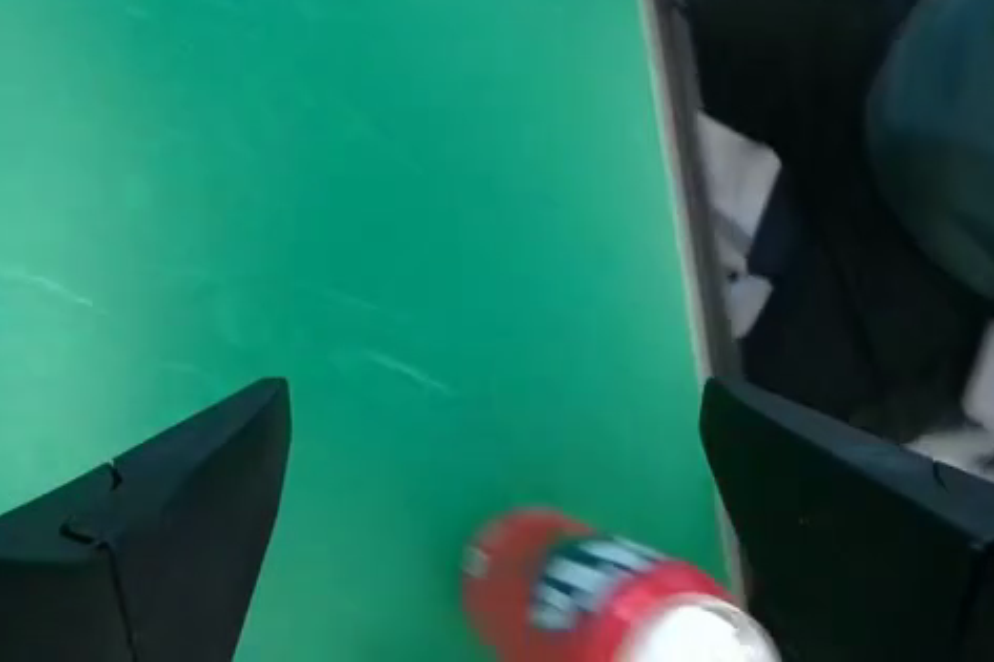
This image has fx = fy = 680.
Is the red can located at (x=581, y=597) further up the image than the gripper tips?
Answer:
no
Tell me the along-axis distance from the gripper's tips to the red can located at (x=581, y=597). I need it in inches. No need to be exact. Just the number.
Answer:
3
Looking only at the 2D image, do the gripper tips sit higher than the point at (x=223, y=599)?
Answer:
yes
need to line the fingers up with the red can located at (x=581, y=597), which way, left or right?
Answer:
right
